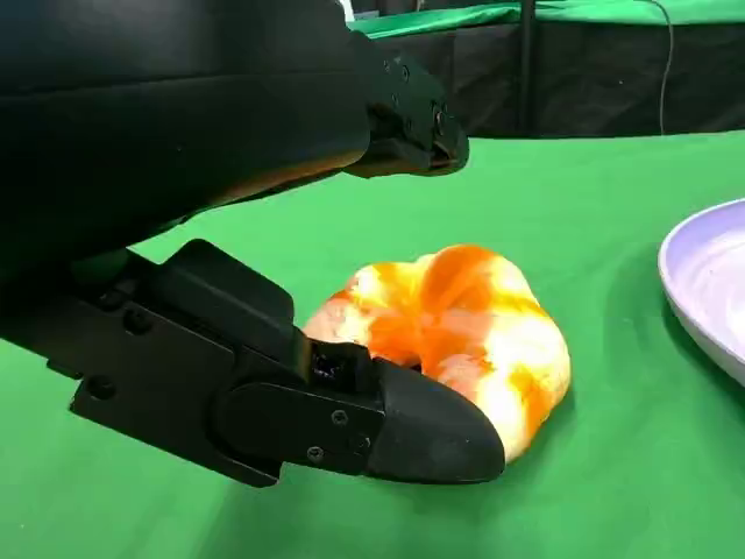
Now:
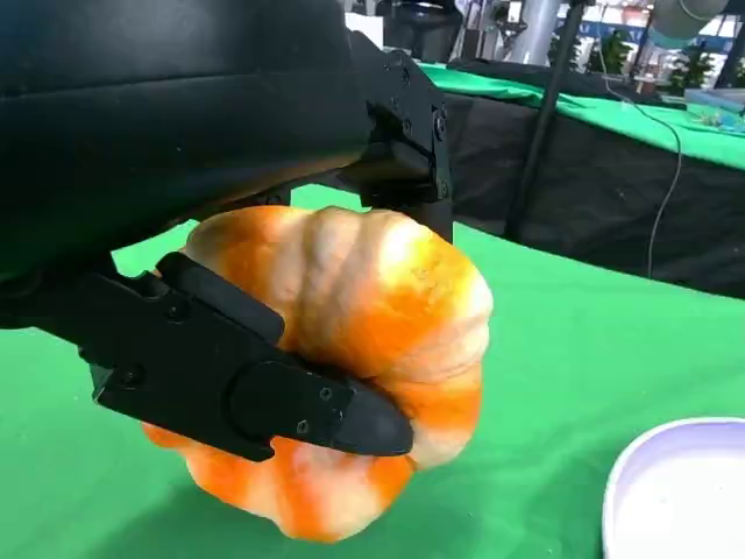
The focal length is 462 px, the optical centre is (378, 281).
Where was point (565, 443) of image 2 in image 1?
[620, 254]
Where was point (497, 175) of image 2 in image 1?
[496, 99]
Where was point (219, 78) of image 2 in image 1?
on the gripper
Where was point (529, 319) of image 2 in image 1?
[562, 186]
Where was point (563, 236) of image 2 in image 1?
hidden
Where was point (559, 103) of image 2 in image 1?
[538, 11]
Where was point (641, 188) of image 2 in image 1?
[639, 70]
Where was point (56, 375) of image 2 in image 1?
hidden
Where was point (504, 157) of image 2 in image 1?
[498, 80]
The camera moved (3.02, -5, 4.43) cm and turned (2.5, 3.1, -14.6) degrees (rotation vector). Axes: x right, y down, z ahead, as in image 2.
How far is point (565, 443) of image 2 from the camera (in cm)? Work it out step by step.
Same point in image 1: (620, 254)
Lens distortion: small
Without the rotation = (620, 254) rotated by (-2.5, -3.1, 14.6) degrees = (586, 332)
Disparity in y = 332 − 443 = -111 px
Pixels from centre = 332 − 281 = 51 px
Depth = (focal length × move down − pixels from centre × move ahead) ÷ disparity = (462 × (-5) − 51 × 4.43) ÷ (-111) = (-2310 − 225.93) ÷ (-111) = -2535.93 ÷ (-111) = 22.8 cm
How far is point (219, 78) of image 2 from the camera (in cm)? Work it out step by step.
Same point in image 1: it moves with the camera, so can't triangulate
Estimated depth ≈ 6.3 cm
